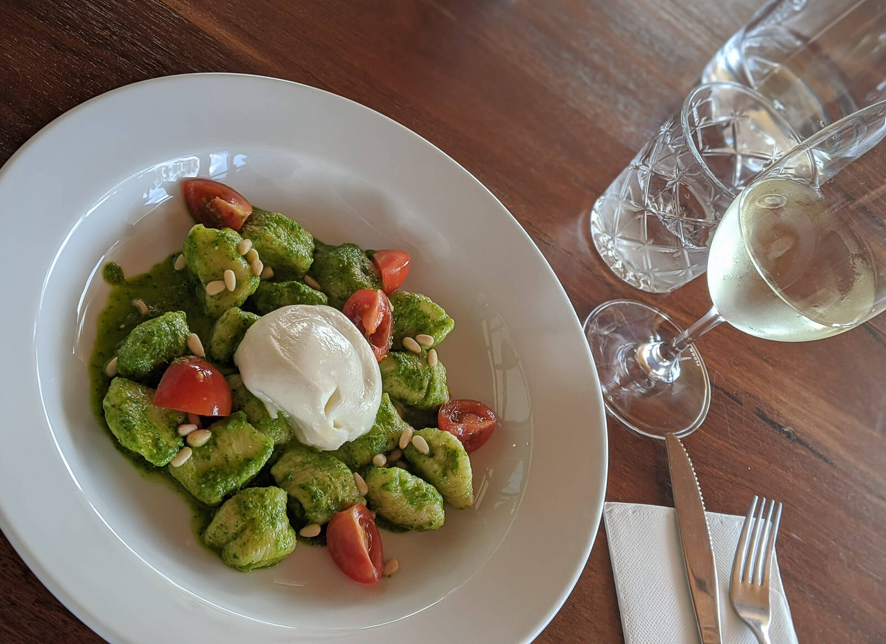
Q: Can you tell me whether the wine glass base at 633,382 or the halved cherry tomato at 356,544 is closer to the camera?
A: The halved cherry tomato
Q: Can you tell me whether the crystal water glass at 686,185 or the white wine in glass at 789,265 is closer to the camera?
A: The white wine in glass
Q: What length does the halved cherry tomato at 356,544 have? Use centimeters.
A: 2.8 centimeters
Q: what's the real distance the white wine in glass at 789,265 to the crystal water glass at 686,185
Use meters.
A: 0.100 meters
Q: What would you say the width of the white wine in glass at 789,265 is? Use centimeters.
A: 6.8 centimeters
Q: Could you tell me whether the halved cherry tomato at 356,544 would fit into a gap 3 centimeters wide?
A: Yes
